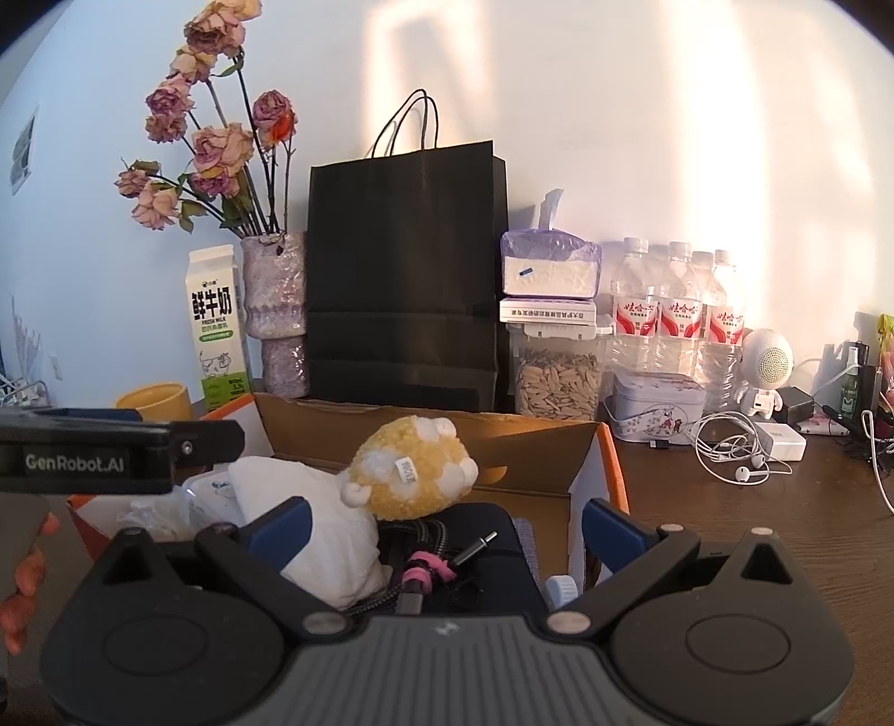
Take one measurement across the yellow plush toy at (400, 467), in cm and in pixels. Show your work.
True size: about 5.2 cm
Edge pixels: (379, 429), (427, 515)
Size in pixels = sqrt((427 - 379)^2 + (515 - 429)^2) = 98 px
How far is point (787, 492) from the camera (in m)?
0.306
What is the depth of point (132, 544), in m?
0.067
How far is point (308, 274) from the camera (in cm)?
51.0
